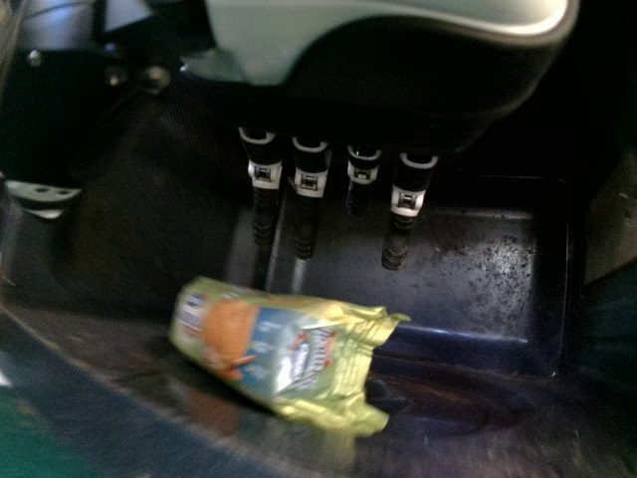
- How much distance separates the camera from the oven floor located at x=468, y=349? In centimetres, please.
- That's 31.1 centimetres.
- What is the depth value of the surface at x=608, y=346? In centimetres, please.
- It's 16.8 centimetres away.
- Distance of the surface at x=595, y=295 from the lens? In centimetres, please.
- About 19.9 centimetres from the camera.
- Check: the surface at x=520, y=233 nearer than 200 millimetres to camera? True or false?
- false
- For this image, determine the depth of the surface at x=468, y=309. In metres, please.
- Looks like 0.321 metres.
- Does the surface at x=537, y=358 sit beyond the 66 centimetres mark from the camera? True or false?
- false
